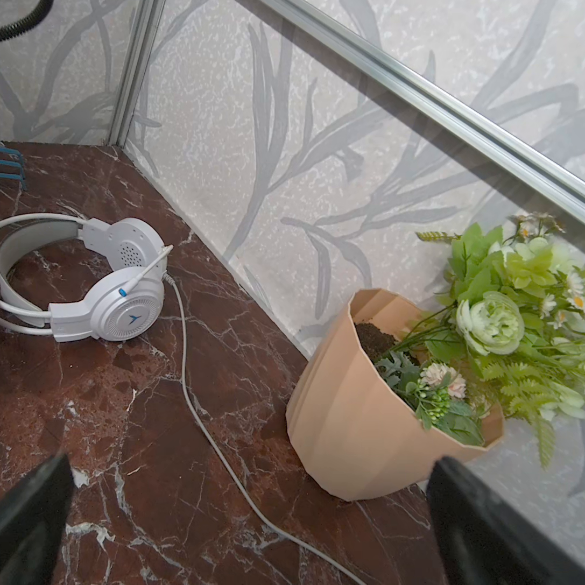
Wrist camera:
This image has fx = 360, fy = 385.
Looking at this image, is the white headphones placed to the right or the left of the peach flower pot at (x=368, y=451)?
left
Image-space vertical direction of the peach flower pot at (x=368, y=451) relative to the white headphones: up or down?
down
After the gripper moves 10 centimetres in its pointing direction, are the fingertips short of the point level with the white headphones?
yes
